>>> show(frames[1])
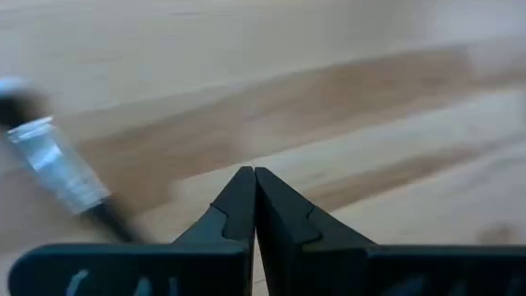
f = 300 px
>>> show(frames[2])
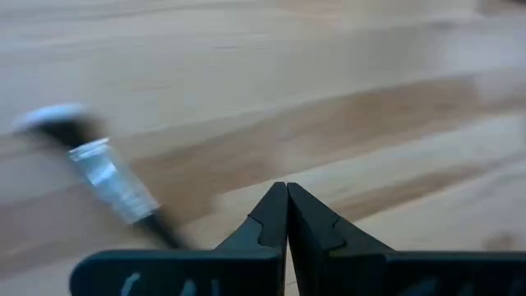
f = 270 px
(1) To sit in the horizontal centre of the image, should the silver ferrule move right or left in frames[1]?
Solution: Right.
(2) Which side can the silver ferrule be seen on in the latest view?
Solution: Left.
